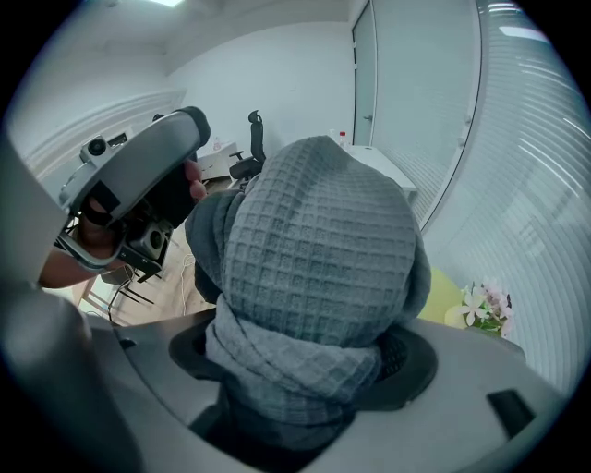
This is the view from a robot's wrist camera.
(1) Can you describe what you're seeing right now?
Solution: A bunched-up grey waffle-textured cloth fills the middle of my fisheye view, with a hand holding a camera-fitted device on the left and a white office-like room behind.
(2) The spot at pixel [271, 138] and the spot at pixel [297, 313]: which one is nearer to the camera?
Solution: The spot at pixel [297, 313] is closer.
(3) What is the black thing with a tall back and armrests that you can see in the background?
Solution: An office chair
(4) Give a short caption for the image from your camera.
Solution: Grey waffle-weave cloth in a white room
